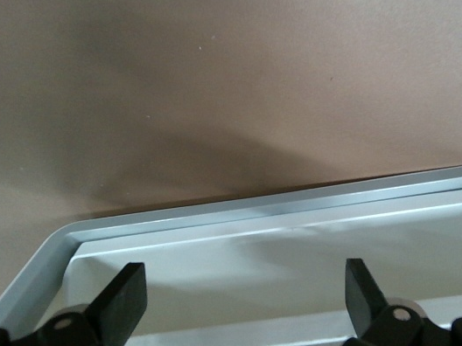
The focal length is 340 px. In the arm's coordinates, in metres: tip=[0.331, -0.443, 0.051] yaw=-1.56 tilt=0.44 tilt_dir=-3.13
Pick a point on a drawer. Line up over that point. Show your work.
Drawer: pixel (284, 214)
Spot straight below the gripper: (248, 268)
Offset right in the image ≈ 0.020 m
Offset up in the image ≈ -0.002 m
Image right, in the arm's axes = (cos(yaw), sin(yaw)) = (cos(-1.56), sin(-1.56)) = (0.011, -1.000)
Image up, in the arm's axes = (-sin(yaw), cos(yaw)) = (1.000, 0.011)
Move = offset right * image right + offset up * image up = 0.020 * (0.011, -1.000) + (-0.002) * (1.000, 0.011) = (-0.002, -0.020) m
New position = tip + move = (0.331, -0.443) + (-0.002, -0.020) = (0.329, -0.463) m
Distance to move = sqrt((-0.002)^2 + (-0.020)^2) = 0.02010 m
Lined up before moving (within 0.02 m)? 0.02010 >= 0.02, so no
